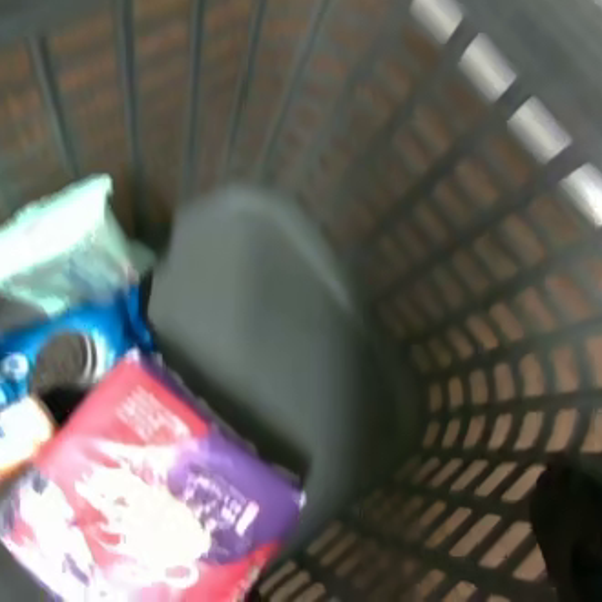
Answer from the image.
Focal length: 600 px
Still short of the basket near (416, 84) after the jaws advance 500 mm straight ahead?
no
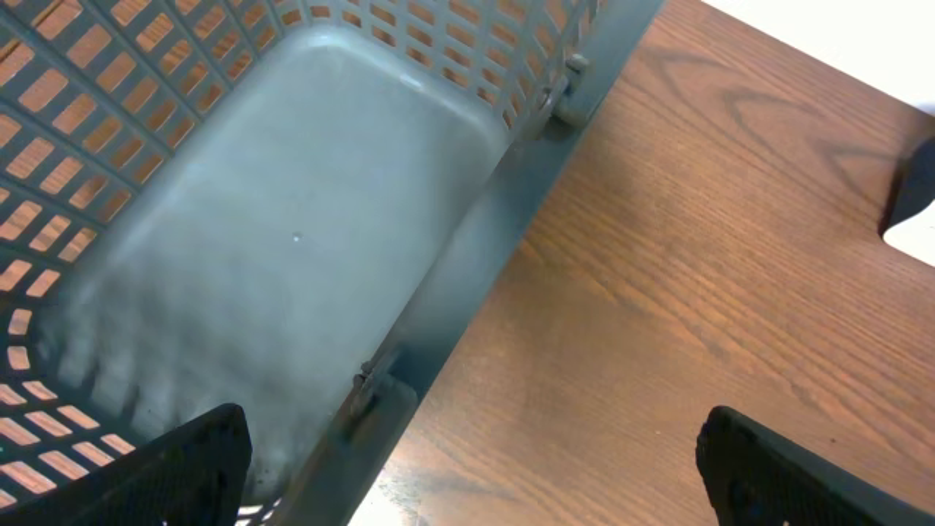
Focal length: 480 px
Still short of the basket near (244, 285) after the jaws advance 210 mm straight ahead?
yes
